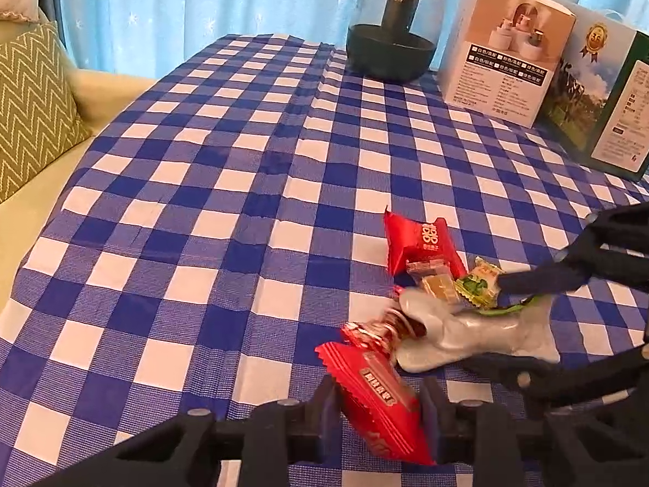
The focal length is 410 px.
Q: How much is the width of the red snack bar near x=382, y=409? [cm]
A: 2.5 centimeters
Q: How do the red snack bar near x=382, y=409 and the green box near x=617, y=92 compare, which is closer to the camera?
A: the red snack bar
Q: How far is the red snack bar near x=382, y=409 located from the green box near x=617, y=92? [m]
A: 0.474 meters
